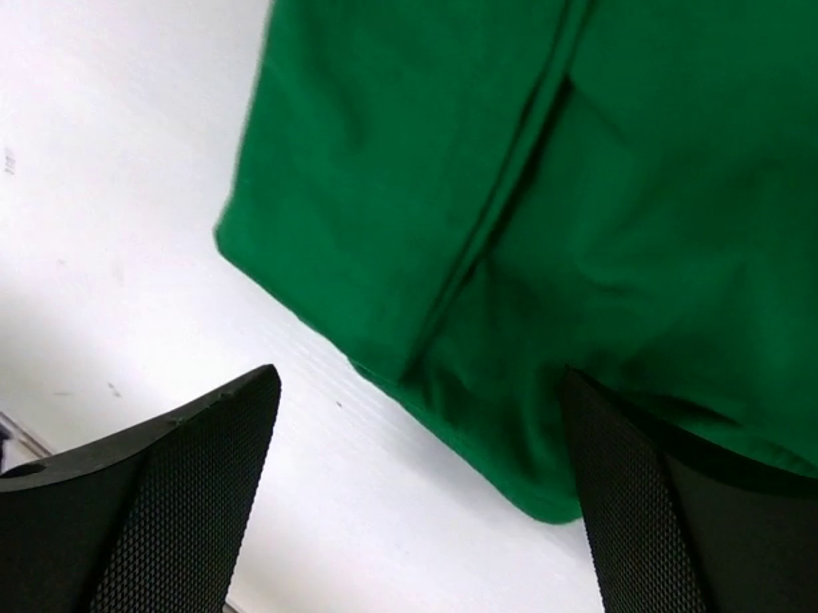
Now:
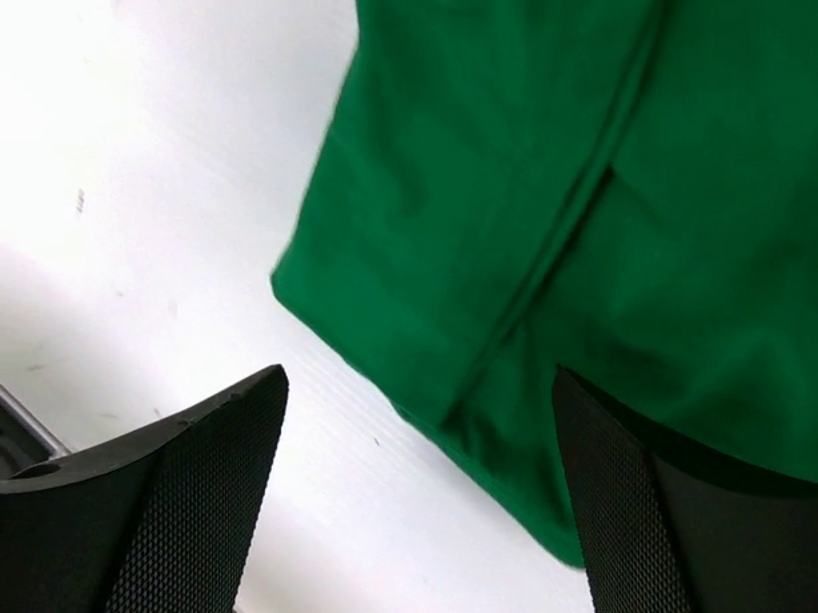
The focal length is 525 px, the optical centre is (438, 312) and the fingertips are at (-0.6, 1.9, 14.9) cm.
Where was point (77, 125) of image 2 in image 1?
out of view
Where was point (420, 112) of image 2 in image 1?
[358, 28]
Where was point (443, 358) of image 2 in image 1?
[399, 307]
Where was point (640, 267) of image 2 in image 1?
[604, 189]
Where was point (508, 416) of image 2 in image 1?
[469, 364]
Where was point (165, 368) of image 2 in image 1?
[117, 339]
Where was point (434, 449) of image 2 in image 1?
[397, 407]
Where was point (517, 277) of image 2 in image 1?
[473, 211]
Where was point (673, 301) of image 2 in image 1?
[641, 226]
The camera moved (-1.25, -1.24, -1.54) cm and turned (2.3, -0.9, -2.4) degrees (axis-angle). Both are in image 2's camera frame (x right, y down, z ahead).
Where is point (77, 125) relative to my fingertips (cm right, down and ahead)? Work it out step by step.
Same point in image 1: out of view, so can't triangulate
Depth by eye ≈ 25.4 cm
Right of the camera ≈ -17.7 cm
Down from the camera ≈ -9.1 cm
Offset = (right, down, depth) − fingertips = (-17.7, -9.1, 25.4) − (-0.6, 1.9, 14.9) = (-17.1, -11.0, 10.5) cm
Is that point where the fingertips would close? no
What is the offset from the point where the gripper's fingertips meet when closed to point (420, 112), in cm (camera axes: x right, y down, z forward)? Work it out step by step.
Same point in image 1: (358, 28)
Lens distortion: small
With the camera's turn undone = (358, 28) rotated by (-2.3, 0.9, 2.4) degrees = (379, 52)
Parallax in y = 52 − 112 = -60 px
Pixels from centre = 52 − 312 = -260 px
Depth = (focal length × move down − pixels from centre × move ahead) / parallax = (525 × (-1.24) − (-260) × (-1.54)) / (-60) = (-651 − 400.4) / (-60) = -1051.4 / (-60) = 17.5 cm
Right of the camera = (x − centre x) × depth / focal length = (420 − 438) × 17.5 / 525 = -0.6 cm
Down from the camera = (y − centre y) × depth / focal length = (112 − 312) × 17.5 / 525 = -6.7 cm
Offset = (right, down, depth) − fingertips = (-0.6, -6.7, 17.5) − (-0.6, 1.9, 14.9) = (0.0, -8.6, 2.6) cm
Is that point where the fingertips would close? no
